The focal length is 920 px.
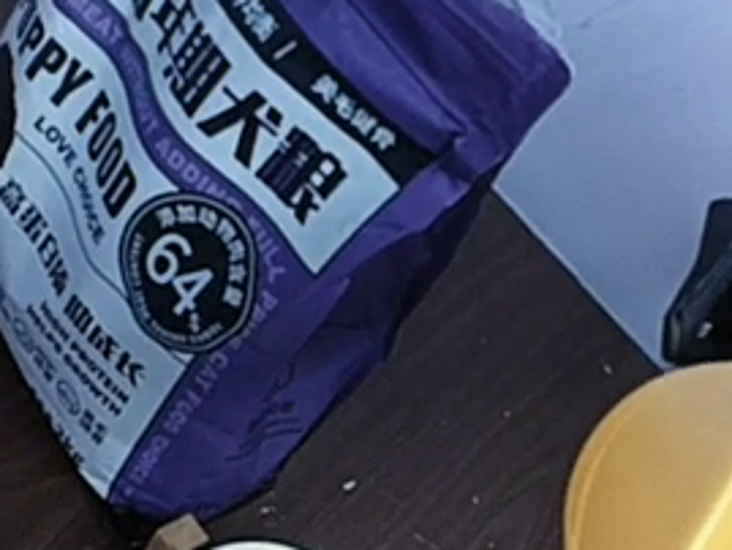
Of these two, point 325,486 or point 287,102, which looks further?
point 325,486

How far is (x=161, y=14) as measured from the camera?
0.340 metres

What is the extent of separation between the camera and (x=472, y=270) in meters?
0.730

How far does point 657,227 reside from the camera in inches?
32.13

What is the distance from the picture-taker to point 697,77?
0.751 metres

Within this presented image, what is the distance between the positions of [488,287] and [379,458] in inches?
8.56

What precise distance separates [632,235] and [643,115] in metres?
0.116

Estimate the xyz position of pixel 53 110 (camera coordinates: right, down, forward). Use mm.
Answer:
(-134, -67, 371)

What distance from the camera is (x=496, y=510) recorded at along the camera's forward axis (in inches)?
22.90

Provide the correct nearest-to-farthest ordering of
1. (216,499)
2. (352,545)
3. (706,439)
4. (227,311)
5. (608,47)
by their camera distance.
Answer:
(706,439), (227,311), (216,499), (352,545), (608,47)

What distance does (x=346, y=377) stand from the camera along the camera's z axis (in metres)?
0.410

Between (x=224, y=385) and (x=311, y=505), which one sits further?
(x=311, y=505)

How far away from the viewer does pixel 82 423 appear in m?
0.398

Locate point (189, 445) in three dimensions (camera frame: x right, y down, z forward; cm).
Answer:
(-7.6, 7.1, 38.2)

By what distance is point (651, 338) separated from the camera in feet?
2.793

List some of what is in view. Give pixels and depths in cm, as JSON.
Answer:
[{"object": "bag", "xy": [232, 202], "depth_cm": 33.5}]

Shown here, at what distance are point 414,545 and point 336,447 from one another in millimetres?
75

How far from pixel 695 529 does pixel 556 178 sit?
78.5cm
